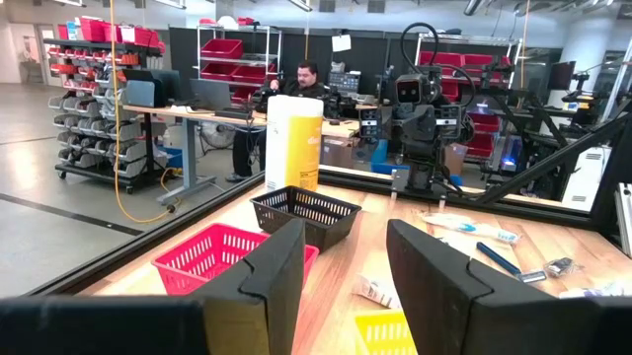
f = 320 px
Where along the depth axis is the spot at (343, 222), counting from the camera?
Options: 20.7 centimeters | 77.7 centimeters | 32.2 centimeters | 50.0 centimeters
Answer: 50.0 centimeters
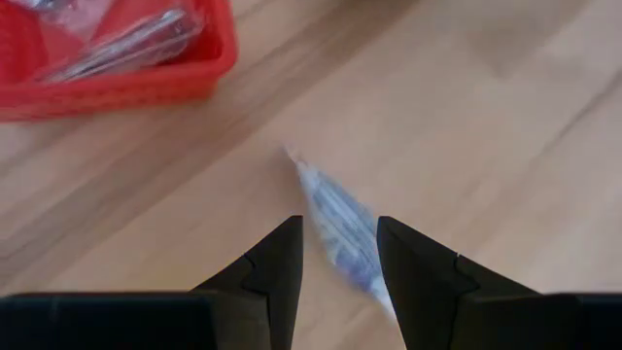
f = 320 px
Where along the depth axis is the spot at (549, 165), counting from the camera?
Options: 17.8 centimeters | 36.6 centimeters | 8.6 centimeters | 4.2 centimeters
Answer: 17.8 centimeters
